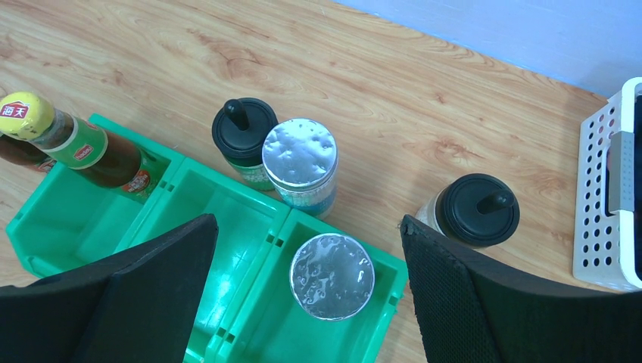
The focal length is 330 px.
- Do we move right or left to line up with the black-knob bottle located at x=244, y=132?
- left
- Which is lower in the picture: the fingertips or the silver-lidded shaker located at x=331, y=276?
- the silver-lidded shaker located at x=331, y=276
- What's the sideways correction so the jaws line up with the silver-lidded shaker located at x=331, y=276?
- right 1.5cm
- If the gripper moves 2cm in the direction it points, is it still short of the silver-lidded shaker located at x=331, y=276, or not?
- no
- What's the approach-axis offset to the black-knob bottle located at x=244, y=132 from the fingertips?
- ~14.2cm
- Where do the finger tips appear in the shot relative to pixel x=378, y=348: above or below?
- above
